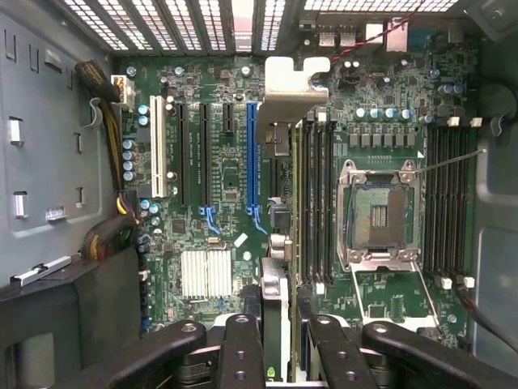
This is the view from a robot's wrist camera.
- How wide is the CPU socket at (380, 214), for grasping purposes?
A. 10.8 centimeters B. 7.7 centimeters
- B
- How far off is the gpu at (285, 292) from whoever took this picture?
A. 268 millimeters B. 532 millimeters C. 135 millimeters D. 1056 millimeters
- C
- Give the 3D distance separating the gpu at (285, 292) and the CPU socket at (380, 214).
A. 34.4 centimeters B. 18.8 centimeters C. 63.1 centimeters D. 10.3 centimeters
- B
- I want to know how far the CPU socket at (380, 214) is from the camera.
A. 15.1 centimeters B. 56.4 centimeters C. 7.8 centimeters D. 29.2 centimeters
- D
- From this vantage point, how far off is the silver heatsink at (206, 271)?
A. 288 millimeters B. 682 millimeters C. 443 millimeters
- A
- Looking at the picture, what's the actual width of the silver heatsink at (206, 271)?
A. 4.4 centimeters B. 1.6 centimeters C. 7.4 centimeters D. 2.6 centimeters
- A
